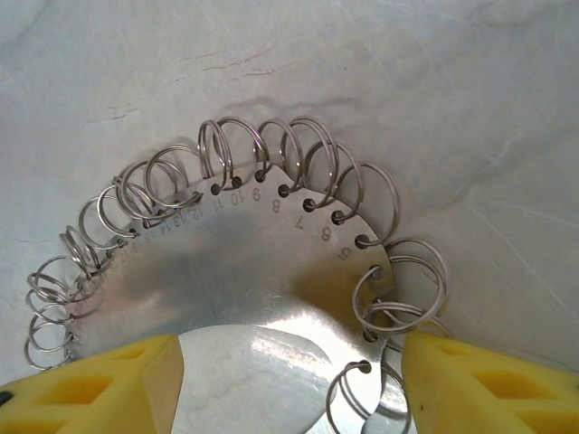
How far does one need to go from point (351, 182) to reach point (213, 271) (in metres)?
0.060

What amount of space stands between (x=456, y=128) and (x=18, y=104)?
0.702ft

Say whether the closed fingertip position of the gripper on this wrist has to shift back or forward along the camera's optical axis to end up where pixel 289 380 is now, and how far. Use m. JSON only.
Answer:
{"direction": "forward", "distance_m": 0.023}

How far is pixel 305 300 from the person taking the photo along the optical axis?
0.364 feet

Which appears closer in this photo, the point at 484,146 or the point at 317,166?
the point at 484,146

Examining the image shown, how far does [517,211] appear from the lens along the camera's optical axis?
0.083 meters

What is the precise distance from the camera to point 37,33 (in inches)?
6.92

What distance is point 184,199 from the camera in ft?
0.436

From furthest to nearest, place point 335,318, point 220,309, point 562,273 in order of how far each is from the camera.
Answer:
point 220,309, point 335,318, point 562,273

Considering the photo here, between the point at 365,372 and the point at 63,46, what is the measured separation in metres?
0.190

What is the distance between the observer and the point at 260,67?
114 millimetres

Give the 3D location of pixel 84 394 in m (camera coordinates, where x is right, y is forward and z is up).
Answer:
(-0.042, 0.073, -0.037)

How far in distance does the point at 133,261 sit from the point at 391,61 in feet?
0.404

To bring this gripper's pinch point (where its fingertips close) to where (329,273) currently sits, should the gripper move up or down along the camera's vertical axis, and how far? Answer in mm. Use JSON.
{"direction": "up", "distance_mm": 19}

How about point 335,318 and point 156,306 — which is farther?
point 156,306

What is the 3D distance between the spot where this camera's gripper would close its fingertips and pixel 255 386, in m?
0.040

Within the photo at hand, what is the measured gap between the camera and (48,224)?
180 mm

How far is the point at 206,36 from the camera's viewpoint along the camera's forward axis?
124 millimetres

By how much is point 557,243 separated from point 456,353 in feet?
0.112

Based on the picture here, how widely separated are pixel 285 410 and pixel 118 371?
0.213ft

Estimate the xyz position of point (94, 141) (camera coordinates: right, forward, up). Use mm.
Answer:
(-85, 158, 34)

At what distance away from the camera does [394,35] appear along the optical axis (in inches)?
3.69

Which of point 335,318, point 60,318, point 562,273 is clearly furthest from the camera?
point 60,318

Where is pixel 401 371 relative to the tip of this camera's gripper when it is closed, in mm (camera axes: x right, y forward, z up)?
(30, 4, -7)

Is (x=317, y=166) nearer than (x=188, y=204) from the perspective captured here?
Yes

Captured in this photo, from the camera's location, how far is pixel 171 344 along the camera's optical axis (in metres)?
0.087

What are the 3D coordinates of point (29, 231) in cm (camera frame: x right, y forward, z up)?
(-13.8, 19.0, -0.7)
